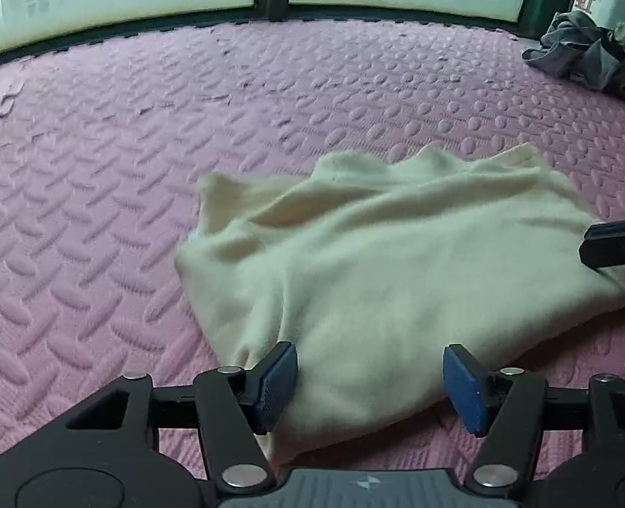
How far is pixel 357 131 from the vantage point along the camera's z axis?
1.182ft

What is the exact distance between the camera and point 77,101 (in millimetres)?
384

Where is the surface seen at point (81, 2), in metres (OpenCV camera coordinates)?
(-0.383, -0.389, 0.524)

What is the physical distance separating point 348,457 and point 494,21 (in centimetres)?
95.5

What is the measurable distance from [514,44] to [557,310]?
2.362ft

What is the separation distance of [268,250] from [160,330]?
6.9 cm

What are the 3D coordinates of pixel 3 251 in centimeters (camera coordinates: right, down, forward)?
(-20.9, -0.1, 23.4)

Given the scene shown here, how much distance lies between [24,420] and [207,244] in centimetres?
13.2

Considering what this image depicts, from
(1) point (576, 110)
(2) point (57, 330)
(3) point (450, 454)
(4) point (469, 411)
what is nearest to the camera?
(4) point (469, 411)

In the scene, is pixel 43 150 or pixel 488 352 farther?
pixel 43 150

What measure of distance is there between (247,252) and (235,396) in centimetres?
12.9

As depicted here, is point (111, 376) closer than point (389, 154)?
Yes

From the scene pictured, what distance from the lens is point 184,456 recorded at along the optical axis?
0.513ft

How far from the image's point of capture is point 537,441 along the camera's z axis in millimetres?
67

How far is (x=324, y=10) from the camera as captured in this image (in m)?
0.67

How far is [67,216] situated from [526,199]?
0.32 metres

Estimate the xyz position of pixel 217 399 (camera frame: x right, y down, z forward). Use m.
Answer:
(-0.022, 0.032, 0.092)

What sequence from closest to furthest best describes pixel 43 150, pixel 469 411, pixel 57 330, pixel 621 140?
1. pixel 469 411
2. pixel 57 330
3. pixel 43 150
4. pixel 621 140

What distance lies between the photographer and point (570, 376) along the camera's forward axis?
7.40 inches

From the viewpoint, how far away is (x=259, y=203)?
10.00 inches

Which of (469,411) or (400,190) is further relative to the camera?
(400,190)

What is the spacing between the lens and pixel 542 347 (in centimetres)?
20.2

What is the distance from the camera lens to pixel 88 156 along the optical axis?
1.026 ft
